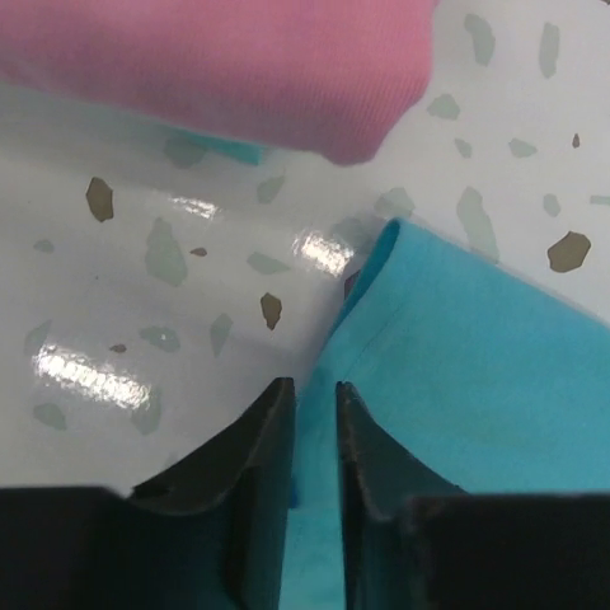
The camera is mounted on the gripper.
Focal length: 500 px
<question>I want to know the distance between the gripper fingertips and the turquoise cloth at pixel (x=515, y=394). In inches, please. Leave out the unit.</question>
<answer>3.3</answer>
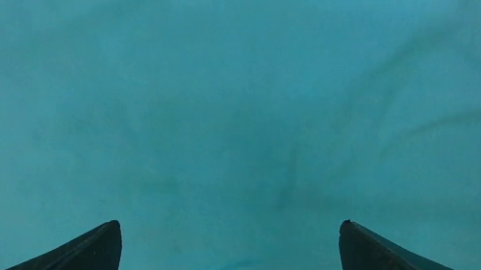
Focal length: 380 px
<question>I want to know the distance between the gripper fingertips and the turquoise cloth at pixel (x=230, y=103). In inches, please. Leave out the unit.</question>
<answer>3.8</answer>
